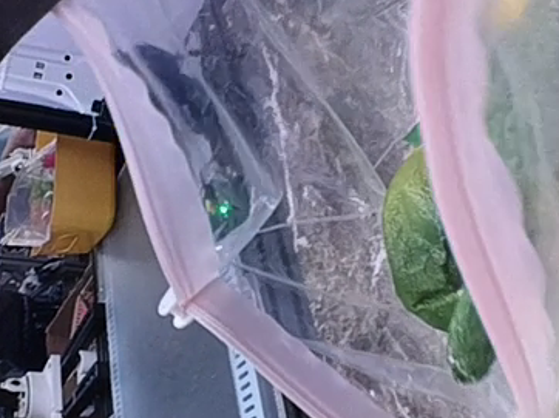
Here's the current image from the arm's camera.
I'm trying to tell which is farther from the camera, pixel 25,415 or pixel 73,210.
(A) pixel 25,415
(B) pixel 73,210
(A) pixel 25,415
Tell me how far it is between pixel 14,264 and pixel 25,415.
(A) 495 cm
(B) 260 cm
(B) 260 cm
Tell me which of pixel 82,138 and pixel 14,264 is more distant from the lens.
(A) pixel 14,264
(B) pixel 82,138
(A) pixel 14,264
